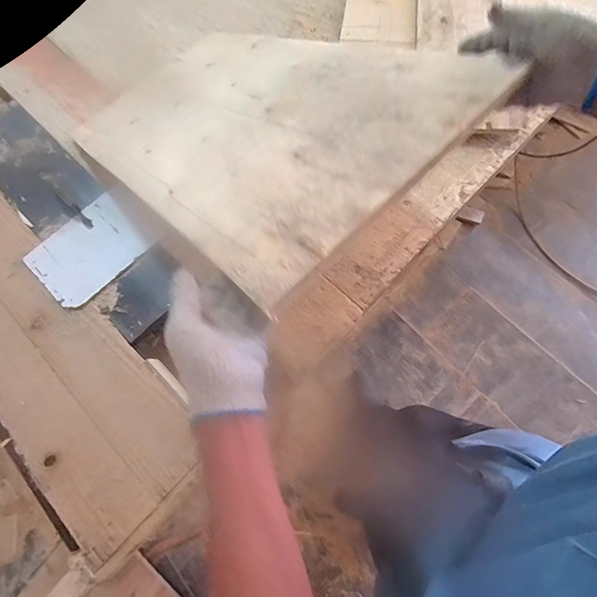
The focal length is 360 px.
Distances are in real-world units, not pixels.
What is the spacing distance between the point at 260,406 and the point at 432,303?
4.267ft

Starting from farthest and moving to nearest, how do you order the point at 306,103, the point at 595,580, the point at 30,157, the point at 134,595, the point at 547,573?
1. the point at 134,595
2. the point at 30,157
3. the point at 306,103
4. the point at 547,573
5. the point at 595,580

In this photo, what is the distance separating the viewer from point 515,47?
41.2 centimetres

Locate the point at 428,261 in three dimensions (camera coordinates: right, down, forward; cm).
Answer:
(54.7, -15.7, 152.6)

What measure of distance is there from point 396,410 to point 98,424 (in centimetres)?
105.6

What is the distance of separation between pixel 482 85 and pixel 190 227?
36.4 cm

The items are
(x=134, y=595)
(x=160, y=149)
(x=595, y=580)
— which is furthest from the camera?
(x=134, y=595)

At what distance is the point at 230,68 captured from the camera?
2.264ft

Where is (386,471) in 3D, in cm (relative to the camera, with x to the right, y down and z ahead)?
(32.4, 63.9, 133.5)

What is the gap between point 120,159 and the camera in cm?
60.8

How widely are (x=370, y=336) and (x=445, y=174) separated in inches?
32.90

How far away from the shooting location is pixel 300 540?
1255mm

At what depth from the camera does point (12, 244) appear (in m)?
0.702

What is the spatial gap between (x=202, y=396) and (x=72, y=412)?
1.373 feet

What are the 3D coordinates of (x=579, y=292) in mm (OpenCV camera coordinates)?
(1089, -22, 1405)

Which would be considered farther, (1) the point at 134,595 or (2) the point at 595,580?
(1) the point at 134,595

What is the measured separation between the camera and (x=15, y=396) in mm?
609

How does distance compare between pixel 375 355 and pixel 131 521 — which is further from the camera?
pixel 375 355

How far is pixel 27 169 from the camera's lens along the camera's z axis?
769 mm

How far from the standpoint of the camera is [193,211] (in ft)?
1.466

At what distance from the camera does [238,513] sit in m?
0.287

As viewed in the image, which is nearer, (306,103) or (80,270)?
(306,103)

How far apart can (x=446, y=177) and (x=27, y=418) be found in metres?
0.856
